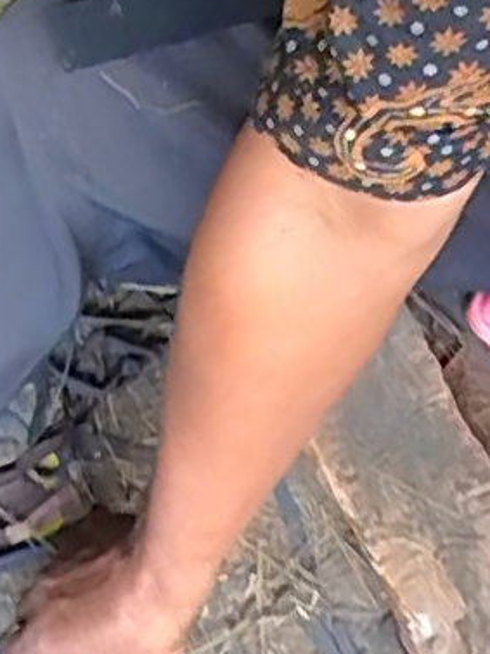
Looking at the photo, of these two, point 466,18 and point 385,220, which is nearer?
point 466,18

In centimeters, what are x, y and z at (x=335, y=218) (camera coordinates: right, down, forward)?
(3.4, -4.2, 37.4)

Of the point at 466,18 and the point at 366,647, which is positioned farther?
the point at 366,647

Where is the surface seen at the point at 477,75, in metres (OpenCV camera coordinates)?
(0.071, -0.078, 0.303)

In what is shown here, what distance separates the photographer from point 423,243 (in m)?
0.386

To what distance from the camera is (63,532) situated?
2.136 ft

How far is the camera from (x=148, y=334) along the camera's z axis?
72.8 cm

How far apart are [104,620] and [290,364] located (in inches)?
7.51

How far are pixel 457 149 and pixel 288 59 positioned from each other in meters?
0.065

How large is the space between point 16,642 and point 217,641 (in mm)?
143

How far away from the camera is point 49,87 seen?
17.84 inches

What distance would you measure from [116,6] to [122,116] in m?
0.053

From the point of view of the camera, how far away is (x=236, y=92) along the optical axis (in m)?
0.461

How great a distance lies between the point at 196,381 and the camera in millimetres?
427

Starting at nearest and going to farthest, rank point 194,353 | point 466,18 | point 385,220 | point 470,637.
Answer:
point 466,18
point 385,220
point 194,353
point 470,637

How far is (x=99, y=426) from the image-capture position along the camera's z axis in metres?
0.688

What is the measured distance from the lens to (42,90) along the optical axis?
45.5 centimetres

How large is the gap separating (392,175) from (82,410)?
40.2 cm

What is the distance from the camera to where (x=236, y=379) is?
41.8 cm

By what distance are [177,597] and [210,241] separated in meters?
0.199

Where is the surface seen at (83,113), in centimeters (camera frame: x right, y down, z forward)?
(-7.8, -10.4, 46.0)

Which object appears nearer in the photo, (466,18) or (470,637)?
(466,18)

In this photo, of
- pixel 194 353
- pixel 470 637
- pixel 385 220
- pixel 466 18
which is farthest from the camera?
pixel 470 637
